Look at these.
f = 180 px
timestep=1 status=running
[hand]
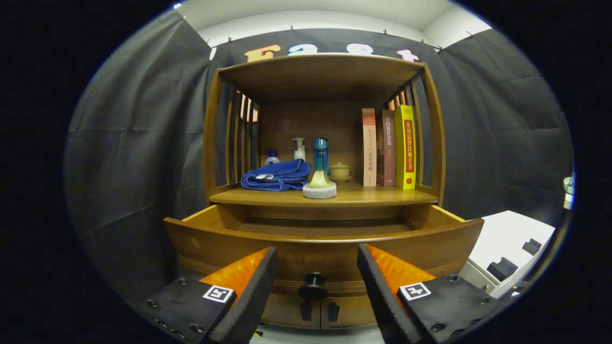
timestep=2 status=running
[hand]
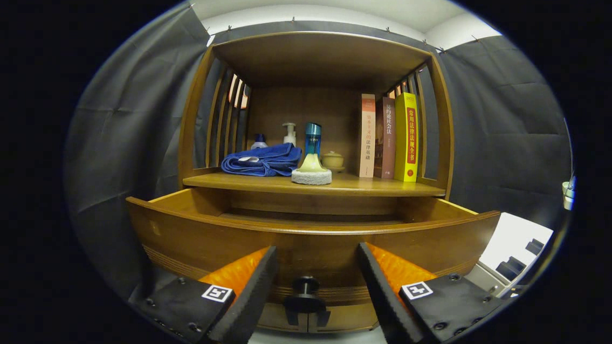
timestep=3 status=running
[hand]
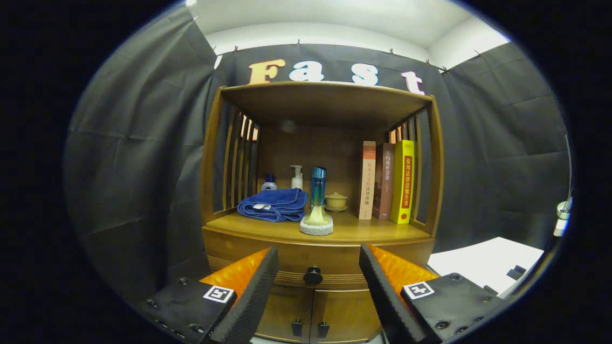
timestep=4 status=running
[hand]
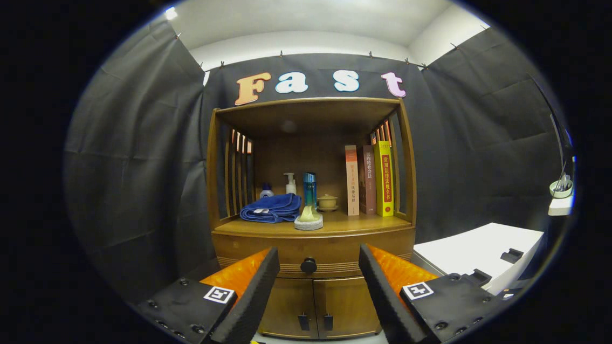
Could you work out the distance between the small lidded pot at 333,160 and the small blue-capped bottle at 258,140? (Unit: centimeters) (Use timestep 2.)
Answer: 28.9
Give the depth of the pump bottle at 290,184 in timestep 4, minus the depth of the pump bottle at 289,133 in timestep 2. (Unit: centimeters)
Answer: 14.5
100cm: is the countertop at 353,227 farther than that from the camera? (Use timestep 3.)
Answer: No
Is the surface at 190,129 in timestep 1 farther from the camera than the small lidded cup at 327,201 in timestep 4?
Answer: Yes
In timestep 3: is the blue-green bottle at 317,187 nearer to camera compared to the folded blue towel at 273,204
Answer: No
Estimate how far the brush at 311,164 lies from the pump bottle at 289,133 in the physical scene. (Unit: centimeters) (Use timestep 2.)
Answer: 32.3
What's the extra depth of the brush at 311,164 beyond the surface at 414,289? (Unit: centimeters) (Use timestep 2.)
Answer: 29.0
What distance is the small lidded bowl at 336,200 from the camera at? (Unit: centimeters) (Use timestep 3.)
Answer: 62.7
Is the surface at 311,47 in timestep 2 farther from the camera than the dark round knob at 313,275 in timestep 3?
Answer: Yes
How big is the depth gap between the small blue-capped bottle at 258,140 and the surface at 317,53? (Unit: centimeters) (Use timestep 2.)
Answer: 24.8
